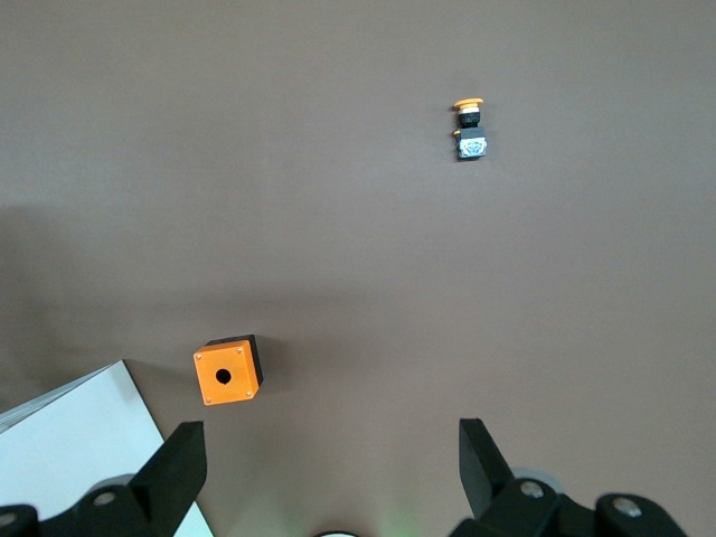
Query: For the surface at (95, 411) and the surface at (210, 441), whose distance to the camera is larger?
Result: Probably the surface at (210, 441).
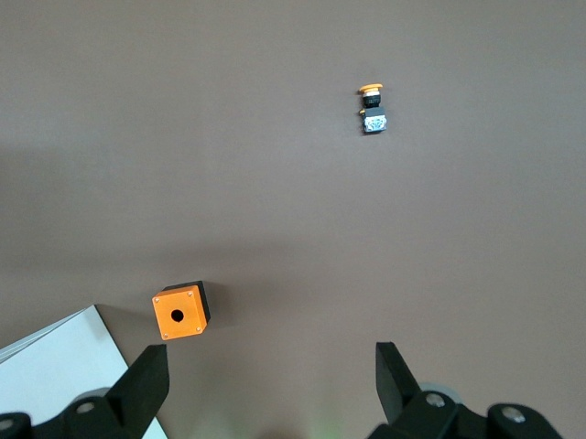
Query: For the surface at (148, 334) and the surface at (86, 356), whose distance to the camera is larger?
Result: Probably the surface at (148, 334).
